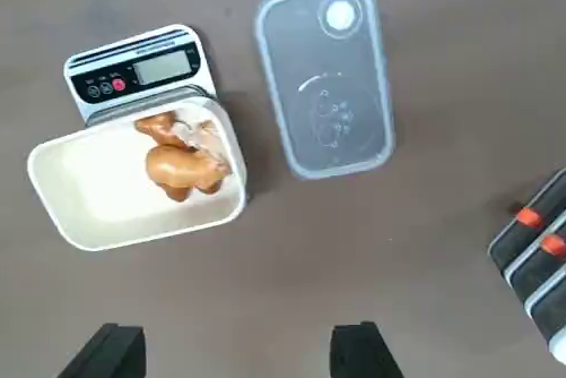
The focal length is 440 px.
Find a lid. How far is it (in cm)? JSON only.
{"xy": [316, 27], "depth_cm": 41.7}
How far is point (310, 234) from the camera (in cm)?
51.8
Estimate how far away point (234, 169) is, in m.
0.38
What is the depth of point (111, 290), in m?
0.59
